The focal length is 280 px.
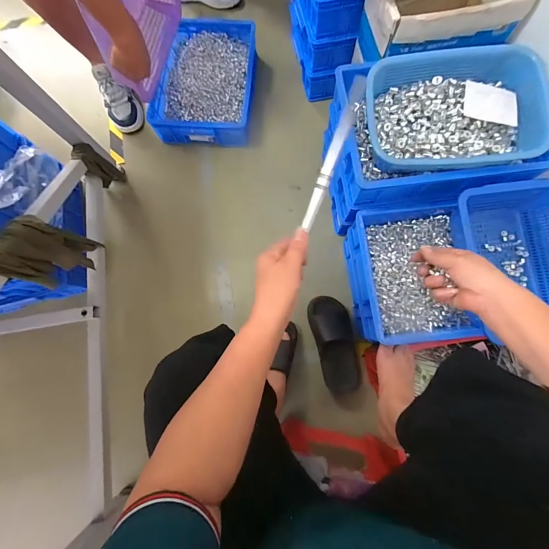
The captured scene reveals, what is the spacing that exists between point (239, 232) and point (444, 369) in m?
0.706

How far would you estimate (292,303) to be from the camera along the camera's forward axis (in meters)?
0.330

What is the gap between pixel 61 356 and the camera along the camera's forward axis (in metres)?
1.123

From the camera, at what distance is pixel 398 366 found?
0.622 meters

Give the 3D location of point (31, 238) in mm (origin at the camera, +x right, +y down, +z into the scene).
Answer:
(-459, -69, 538)

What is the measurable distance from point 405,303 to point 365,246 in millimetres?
164

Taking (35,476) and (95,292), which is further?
(35,476)

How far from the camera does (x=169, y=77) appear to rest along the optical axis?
920 millimetres

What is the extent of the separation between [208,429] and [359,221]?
0.526m

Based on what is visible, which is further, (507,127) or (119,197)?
(119,197)

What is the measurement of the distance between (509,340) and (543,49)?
733 millimetres

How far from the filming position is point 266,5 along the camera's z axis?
107.0cm

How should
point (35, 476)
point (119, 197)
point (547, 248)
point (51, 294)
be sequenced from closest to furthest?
point (547, 248) → point (51, 294) → point (119, 197) → point (35, 476)

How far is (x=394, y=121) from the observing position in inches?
23.95

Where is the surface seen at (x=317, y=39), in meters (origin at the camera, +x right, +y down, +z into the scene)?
(0.124, -0.677, 0.776)

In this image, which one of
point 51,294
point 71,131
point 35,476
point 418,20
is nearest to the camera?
point 418,20

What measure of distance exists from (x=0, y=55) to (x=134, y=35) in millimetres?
256

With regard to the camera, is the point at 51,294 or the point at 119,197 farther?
the point at 119,197

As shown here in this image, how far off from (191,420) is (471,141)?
2.332ft

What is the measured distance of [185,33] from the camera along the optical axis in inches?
36.17

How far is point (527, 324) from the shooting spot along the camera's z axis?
0.325 metres

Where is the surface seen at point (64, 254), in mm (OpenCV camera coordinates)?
(-450, -44, 610)

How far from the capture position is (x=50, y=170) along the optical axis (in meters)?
0.741
